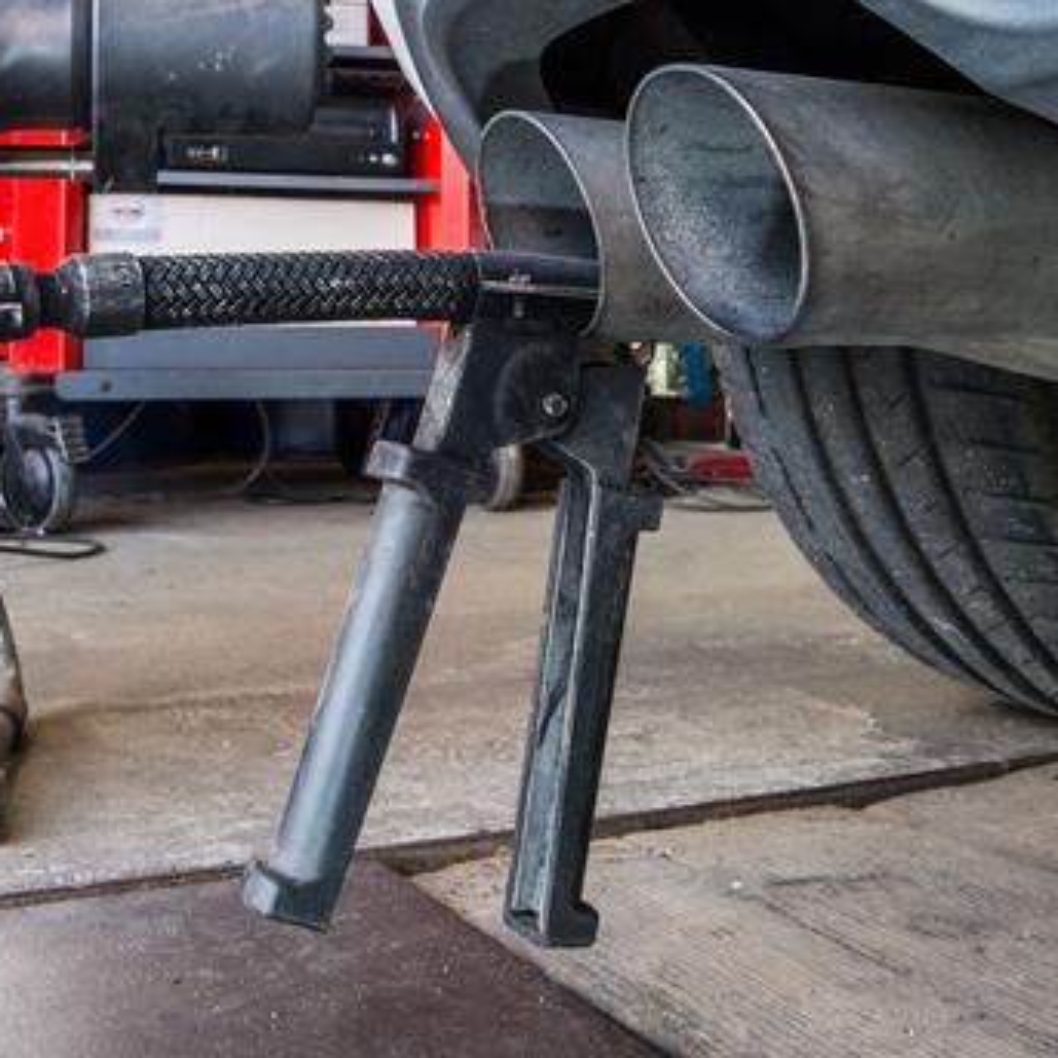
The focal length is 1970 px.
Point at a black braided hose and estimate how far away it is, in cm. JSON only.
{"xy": [306, 288], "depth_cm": 64.5}
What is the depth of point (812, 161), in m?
0.575
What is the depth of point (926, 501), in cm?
97.3
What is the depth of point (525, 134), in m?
0.701
